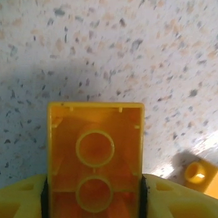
Going straight from the yellow brick at (95, 155) to the small yellow lego at (212, 179) covers 59 millimetres.
Given the yellow brick at (95, 155) and the small yellow lego at (212, 179), the farther one from the lens is the small yellow lego.
Comparing how far the point at (199, 15) and the point at (143, 181) are from the camera, the farther is the point at (199, 15).
Measured from the camera, the farther of the point at (58, 152) and the point at (40, 123) is the point at (40, 123).
